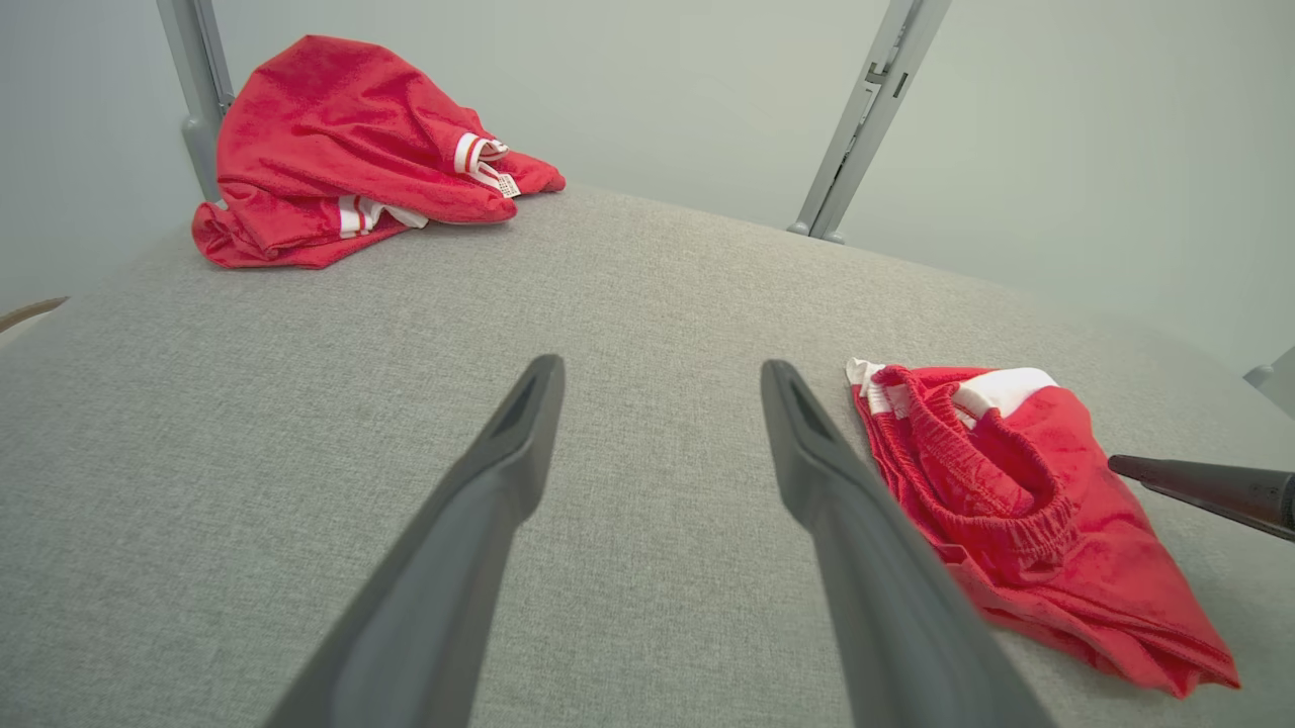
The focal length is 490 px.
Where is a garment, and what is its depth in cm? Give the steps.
Position in the image: (357, 158)
Opposite edges: (335, 38), (386, 236)
Size in the image = √((386 − 335)² + (236 − 38)²) = 204 px
Physical size ≈ 13.4 cm
Depth = focal length × physical size / size in the image = 490 × 13.4 / 204 = 32.2 cm
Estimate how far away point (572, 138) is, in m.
0.789
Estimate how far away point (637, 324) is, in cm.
32.3
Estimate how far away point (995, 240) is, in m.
0.845
